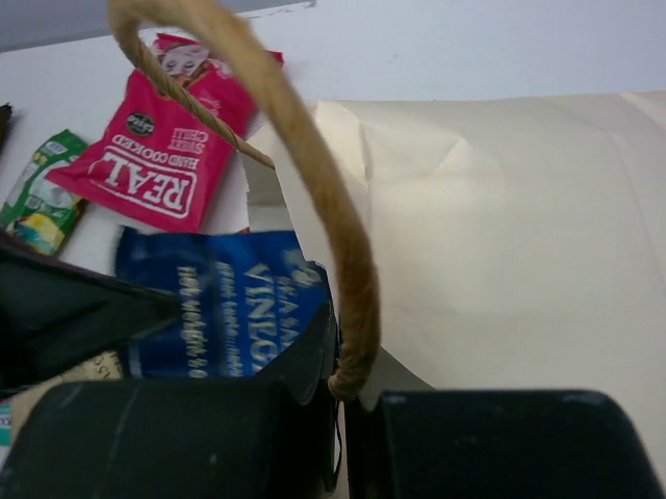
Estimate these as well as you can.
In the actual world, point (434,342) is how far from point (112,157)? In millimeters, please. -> approx 400mm
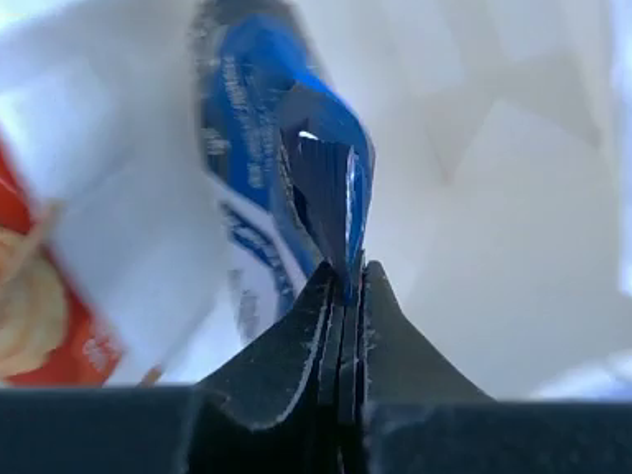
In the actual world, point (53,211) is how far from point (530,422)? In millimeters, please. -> approx 233mm
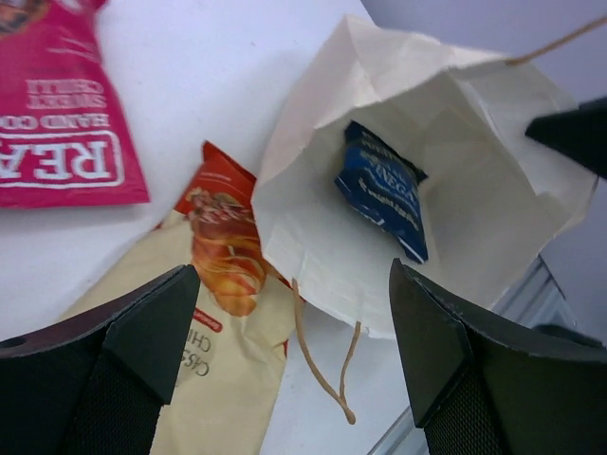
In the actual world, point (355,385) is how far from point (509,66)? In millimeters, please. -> approx 346mm
